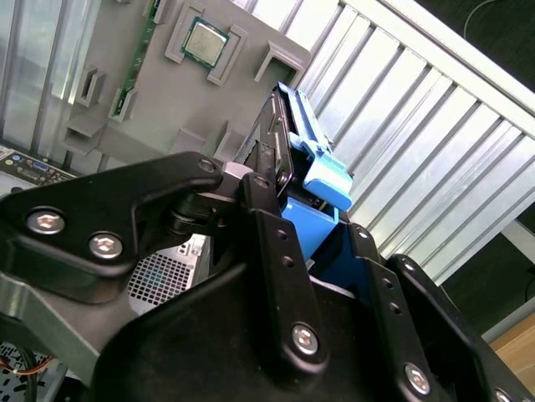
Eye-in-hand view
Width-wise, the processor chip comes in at 1.4 inches.
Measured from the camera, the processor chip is 12.9 inches away.
